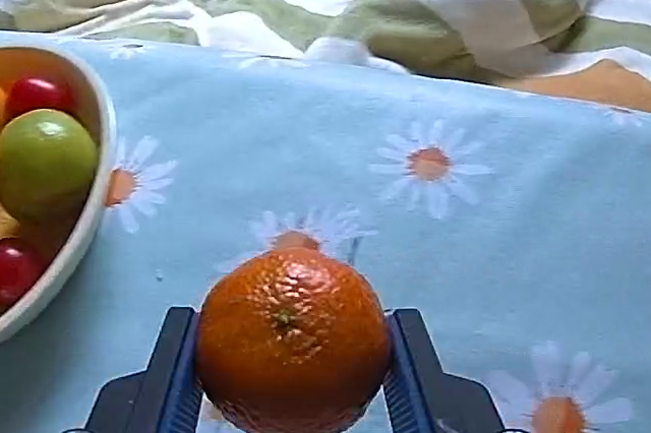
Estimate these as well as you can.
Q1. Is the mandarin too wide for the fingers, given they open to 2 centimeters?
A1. Yes

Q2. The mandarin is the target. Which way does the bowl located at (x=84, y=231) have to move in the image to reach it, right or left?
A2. Right

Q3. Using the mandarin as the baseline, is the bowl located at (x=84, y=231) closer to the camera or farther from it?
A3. Farther

